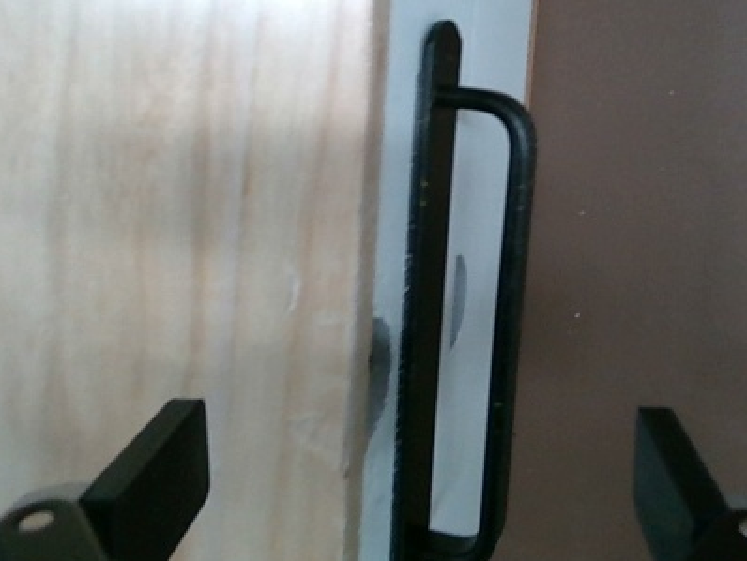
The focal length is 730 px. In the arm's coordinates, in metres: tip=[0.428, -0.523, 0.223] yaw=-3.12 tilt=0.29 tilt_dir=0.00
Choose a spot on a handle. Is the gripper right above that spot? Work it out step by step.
Handle: at (421, 548)
Going straight down, the gripper lands at: (497, 351)
Gap right in the image ≈ -0.028 m
Gap up in the image ≈ -0.071 m
Image right, in the arm's axes = (cos(yaw), sin(yaw)) = (cos(-3.12), sin(-3.12)) = (-1.000, -0.022)
Image up, in the arm's axes = (-sin(yaw), cos(yaw)) = (0.022, -1.000)
Move = gap right × image right + gap up × image up = -0.028 × (-1.000, -0.022) + (-0.071) × (0.022, -1.000) = (0.026, 0.072) m
New position = tip + move = (0.428, -0.523) + (0.026, 0.072) = (0.454, -0.451) m
Length of the move = √(0.026² + 0.072²) = 0.077 m
Lined up (within 0.02 m)? 0.077 ≥ 0.02, so no
